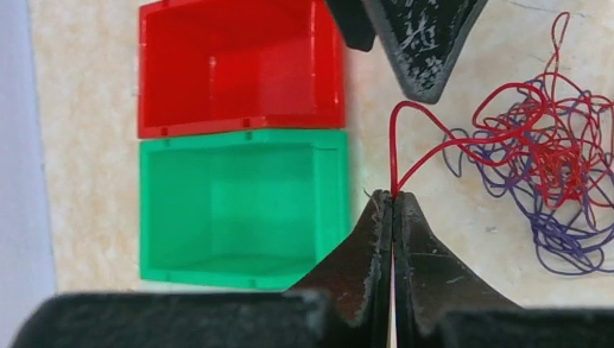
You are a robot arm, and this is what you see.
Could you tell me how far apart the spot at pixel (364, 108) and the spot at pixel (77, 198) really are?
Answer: 39.0 cm
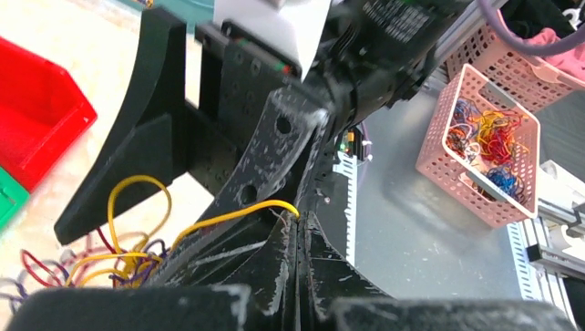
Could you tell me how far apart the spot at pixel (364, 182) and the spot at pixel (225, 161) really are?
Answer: 45.9 cm
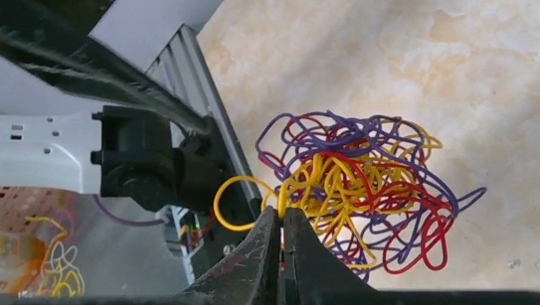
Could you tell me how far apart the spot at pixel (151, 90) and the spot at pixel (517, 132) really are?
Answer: 25.5 cm
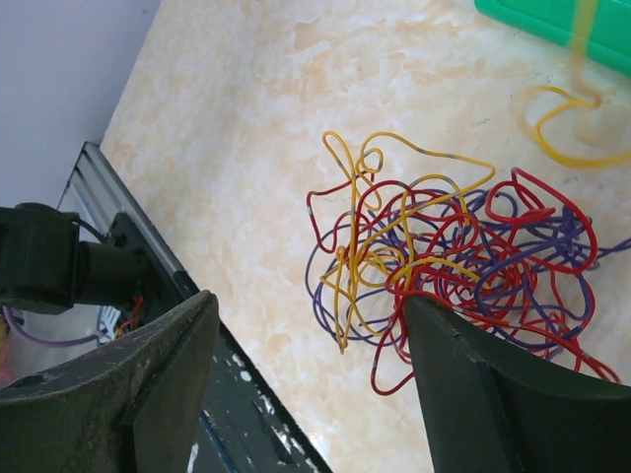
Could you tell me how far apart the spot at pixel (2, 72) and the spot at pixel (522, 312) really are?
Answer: 66.9 cm
